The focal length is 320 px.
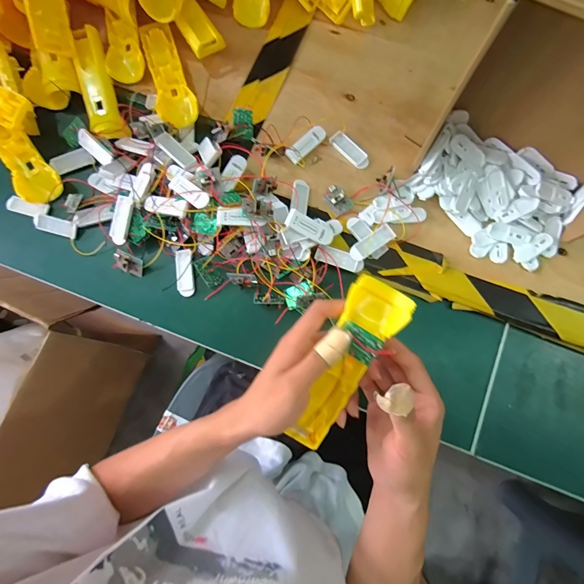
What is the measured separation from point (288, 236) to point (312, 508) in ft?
1.186

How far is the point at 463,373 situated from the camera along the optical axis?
38.4 cm

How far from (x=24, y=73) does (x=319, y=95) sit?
0.388 metres

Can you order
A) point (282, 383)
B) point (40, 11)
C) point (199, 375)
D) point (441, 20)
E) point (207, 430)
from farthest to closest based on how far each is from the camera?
point (199, 375)
point (441, 20)
point (40, 11)
point (207, 430)
point (282, 383)

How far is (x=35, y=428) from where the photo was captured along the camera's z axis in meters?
0.652

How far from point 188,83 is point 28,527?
0.499m

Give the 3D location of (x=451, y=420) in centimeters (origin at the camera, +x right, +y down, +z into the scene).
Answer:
(18.7, 15.1, 37.5)

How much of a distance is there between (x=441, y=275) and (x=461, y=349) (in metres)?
0.094

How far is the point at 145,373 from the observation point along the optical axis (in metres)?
1.075

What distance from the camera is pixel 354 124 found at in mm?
419

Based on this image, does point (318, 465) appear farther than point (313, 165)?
Yes

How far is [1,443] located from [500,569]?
52.43 inches

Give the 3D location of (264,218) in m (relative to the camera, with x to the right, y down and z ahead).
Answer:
(-0.032, -0.085, 0.371)

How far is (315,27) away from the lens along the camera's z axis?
44.8 centimetres

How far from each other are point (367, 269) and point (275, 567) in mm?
300

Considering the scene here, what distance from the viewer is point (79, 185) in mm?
409

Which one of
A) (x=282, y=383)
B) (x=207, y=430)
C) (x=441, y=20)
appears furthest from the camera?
(x=441, y=20)

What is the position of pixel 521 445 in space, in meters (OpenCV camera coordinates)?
(0.262, 0.175, 0.364)

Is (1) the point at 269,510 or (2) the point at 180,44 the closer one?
(1) the point at 269,510

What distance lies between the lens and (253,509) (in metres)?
0.309

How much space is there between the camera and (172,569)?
0.812 ft

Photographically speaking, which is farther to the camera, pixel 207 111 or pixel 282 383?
pixel 207 111

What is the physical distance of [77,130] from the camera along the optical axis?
421mm
